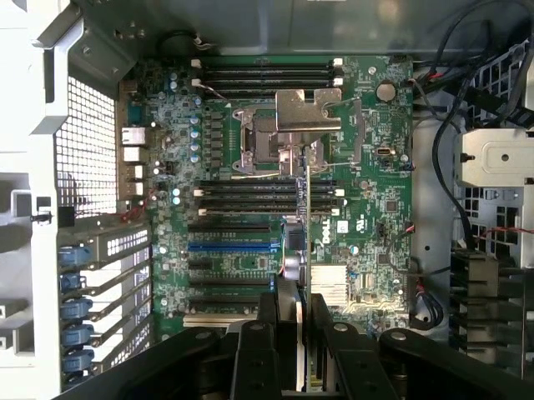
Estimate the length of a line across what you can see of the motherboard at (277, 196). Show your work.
Real size: about 28.6 cm
Opposite edges: (146, 198), (411, 195)
Size in the image = sqrt((411 - 146)^2 + (198 - 195)^2) = 265 px
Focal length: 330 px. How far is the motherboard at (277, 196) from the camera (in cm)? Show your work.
Depth = focal length * real size / size in the image = 330 * 28.6 / 265 = 35.6 cm
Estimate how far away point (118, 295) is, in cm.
29.0
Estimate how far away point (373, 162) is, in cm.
35.0
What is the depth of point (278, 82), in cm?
34.9
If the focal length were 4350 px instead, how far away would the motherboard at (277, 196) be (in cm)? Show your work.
Depth = focal length * real size / size in the image = 4350 * 28.6 / 265 = 469.5 cm
